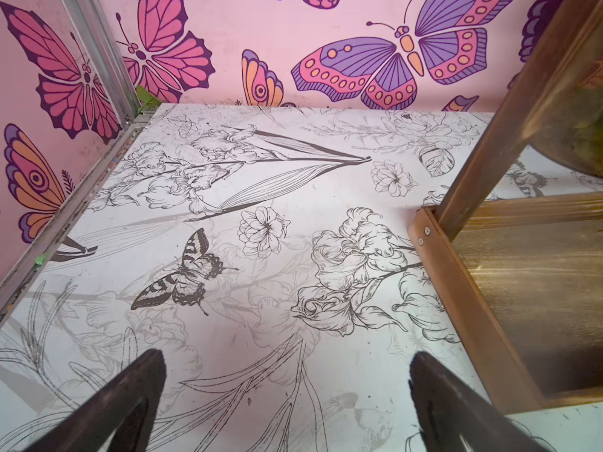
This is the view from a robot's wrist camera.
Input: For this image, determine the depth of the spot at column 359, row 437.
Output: Around 0.168 m.
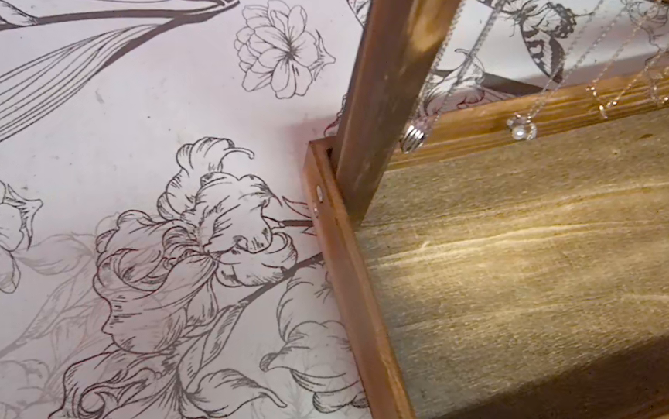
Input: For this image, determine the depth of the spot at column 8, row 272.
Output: Around 0.226 m.
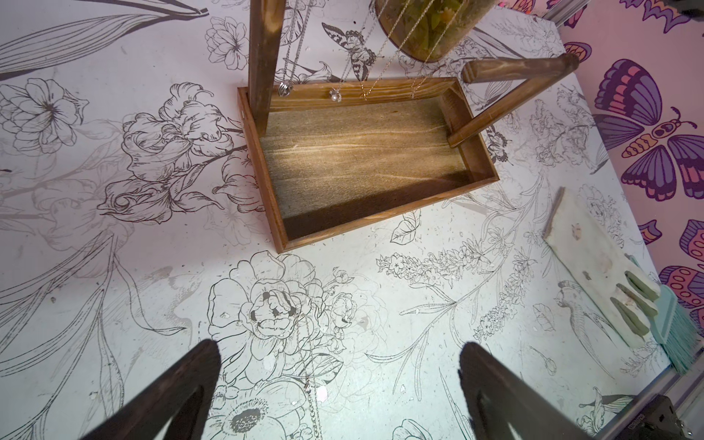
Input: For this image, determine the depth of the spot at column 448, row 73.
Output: Around 0.410 m.
